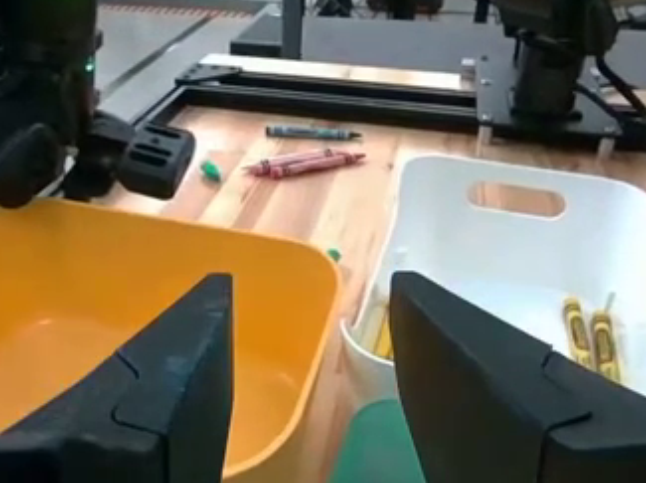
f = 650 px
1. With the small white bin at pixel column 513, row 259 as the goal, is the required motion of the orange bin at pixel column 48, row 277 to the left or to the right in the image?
right
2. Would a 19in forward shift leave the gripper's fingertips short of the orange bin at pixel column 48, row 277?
no
